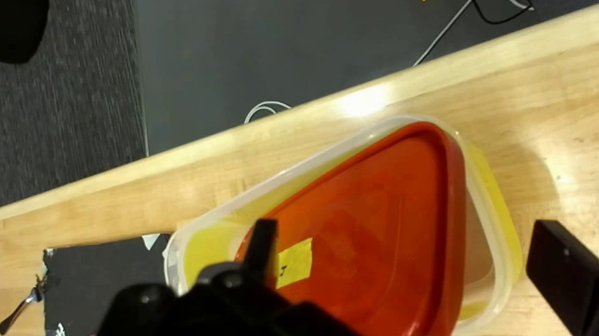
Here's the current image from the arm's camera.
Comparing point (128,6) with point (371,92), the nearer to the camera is point (371,92).
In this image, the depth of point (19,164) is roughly 3.0 m.
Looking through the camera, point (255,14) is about 1.8 m away.
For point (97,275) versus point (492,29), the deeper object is point (492,29).
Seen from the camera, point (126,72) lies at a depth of 2.3 m.
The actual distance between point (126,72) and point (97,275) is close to 1.9 m.
